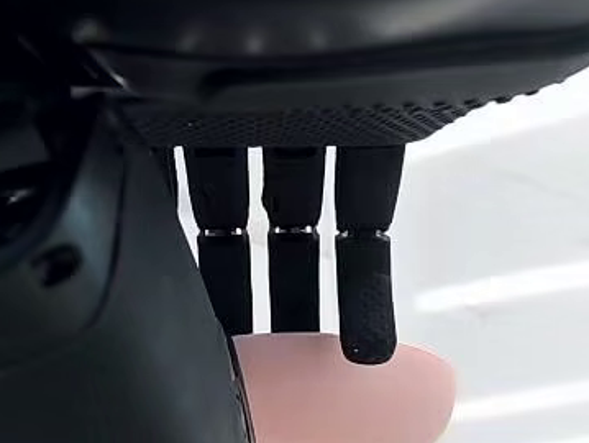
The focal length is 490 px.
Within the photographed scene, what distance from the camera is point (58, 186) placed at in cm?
5.3

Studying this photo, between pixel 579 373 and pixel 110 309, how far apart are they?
49.3cm

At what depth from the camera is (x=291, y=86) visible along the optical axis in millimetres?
61

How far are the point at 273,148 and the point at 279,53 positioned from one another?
8.0 centimetres

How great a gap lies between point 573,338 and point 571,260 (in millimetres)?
75

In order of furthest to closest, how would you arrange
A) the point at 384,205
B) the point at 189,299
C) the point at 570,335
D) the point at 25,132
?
the point at 570,335
the point at 384,205
the point at 189,299
the point at 25,132

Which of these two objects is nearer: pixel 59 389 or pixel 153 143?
pixel 59 389

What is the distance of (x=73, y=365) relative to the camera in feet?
0.183

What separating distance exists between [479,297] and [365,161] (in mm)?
401

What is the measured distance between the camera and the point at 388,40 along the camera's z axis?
5.7cm

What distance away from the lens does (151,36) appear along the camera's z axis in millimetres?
53

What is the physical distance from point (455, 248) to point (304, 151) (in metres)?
0.406

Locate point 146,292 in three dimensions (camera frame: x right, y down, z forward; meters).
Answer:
(-0.019, 0.009, 0.063)

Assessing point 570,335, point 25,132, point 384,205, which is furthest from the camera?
point 570,335

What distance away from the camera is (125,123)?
0.209 ft

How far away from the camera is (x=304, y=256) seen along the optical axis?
0.533 feet

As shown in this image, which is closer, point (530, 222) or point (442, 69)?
point (442, 69)

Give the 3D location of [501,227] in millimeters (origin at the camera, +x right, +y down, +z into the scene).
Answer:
(210, 6, 512)

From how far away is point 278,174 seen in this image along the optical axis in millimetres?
145

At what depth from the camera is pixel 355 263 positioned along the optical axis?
147 mm

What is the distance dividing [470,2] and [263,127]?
0.130 feet

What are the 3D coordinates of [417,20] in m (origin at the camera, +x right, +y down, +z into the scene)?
(0.014, -0.023, 0.056)
